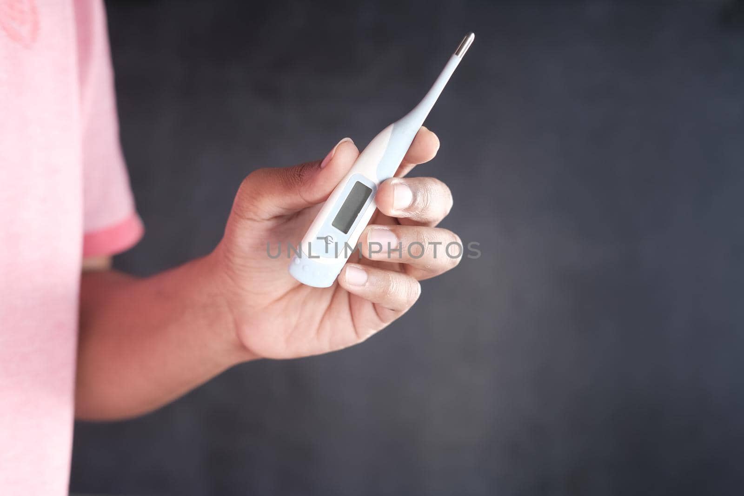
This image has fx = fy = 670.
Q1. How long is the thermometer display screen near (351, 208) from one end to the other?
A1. Approx. 2.1 cm

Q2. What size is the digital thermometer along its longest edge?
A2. Approx. 12.4 cm

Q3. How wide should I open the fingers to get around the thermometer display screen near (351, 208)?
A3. Approx. 0.8 cm

